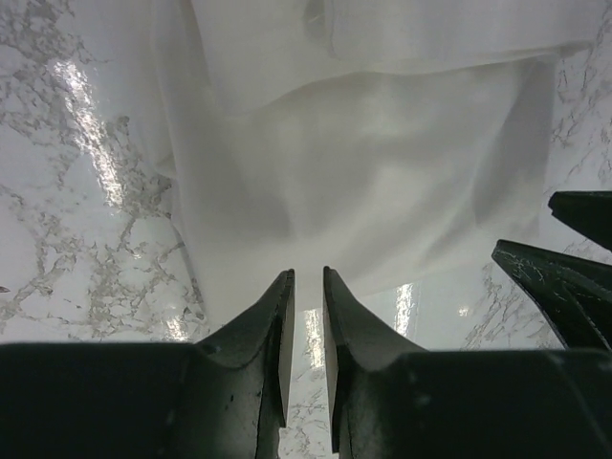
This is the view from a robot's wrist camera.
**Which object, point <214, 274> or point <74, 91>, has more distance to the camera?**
Point <214, 274>.

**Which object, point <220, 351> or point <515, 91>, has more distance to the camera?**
Point <515, 91>.

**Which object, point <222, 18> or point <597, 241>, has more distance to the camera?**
Point <597, 241>.

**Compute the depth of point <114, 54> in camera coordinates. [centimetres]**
13.3 cm from the camera.

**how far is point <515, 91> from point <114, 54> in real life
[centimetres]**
Approximately 17.9 cm.

